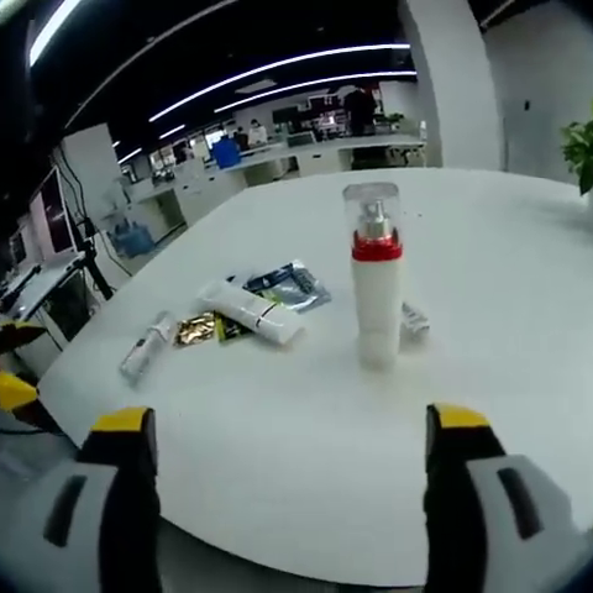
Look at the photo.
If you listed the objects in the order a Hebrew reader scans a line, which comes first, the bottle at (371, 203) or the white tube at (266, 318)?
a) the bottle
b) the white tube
a) the bottle
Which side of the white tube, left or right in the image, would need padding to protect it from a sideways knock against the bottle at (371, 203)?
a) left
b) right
b) right
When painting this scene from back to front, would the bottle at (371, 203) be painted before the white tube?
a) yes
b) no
b) no
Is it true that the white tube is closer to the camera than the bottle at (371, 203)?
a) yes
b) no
b) no
